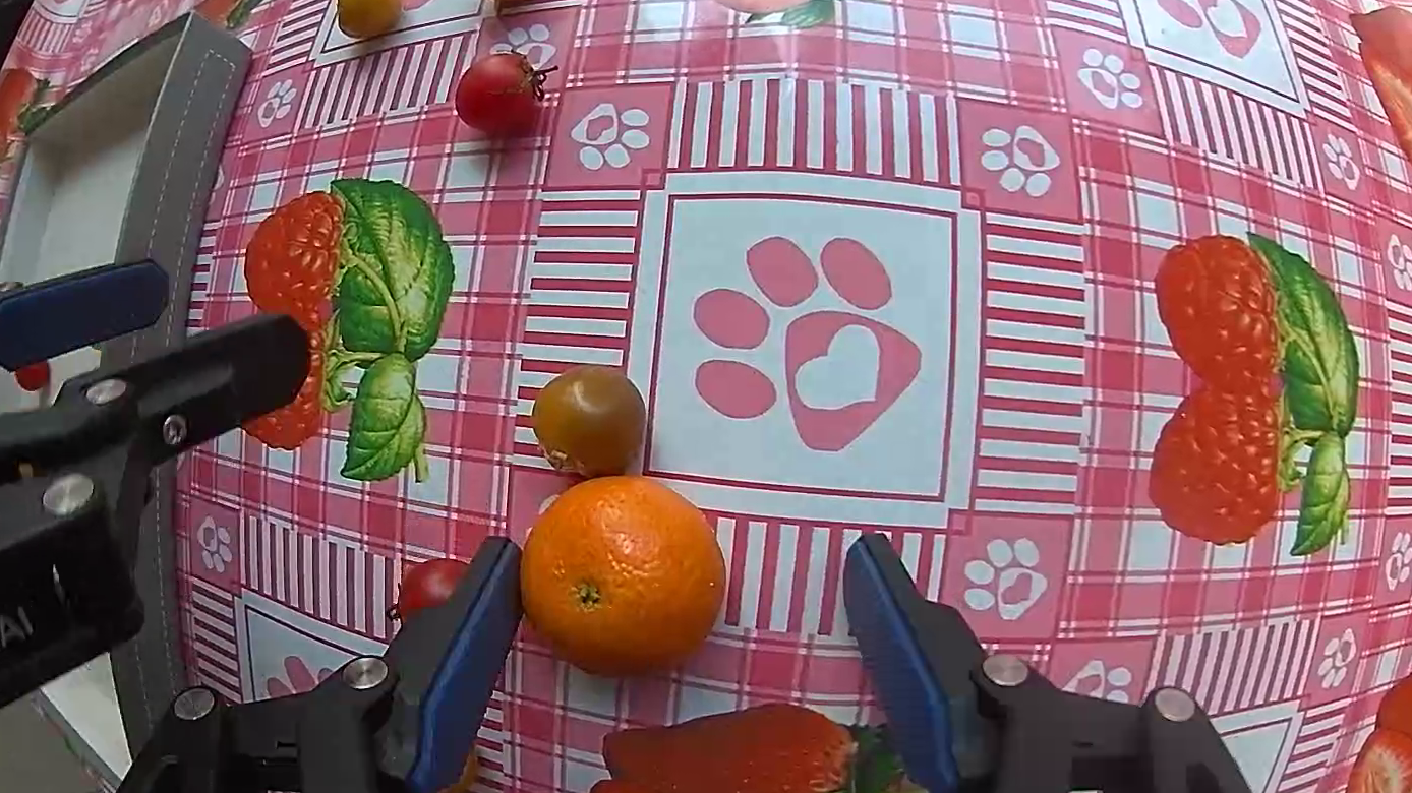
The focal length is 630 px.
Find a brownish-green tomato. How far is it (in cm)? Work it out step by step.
Pixel: (587, 414)
Edge pixels: (532, 420), (645, 420)
Size in pixels = 645 - 532 = 113 px
Real size ~ 2.2 cm
Depth = focal length * real size / size in pixels = 630 * 2.2 / 113 = 12.3 cm
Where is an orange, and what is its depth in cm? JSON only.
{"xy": [622, 560], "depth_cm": 10.2}
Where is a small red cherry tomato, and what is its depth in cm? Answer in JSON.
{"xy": [429, 584], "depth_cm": 12.3}
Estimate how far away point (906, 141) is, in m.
0.127
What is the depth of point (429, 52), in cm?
15.4
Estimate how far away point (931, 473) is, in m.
0.122
